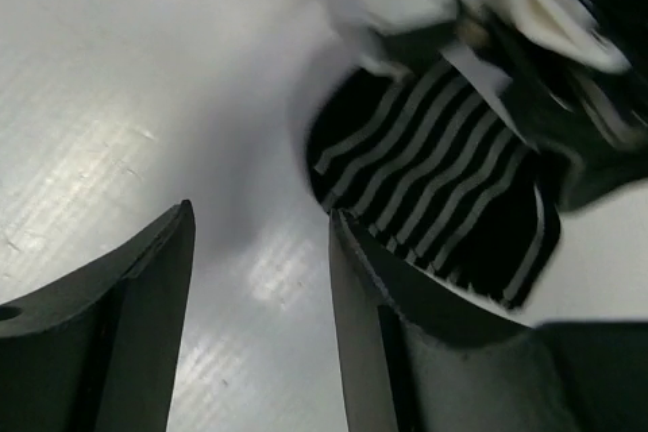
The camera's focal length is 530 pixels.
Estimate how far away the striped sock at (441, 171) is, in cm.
23.9
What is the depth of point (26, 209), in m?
0.217
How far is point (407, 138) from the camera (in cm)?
23.9
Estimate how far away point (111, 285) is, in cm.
8.9
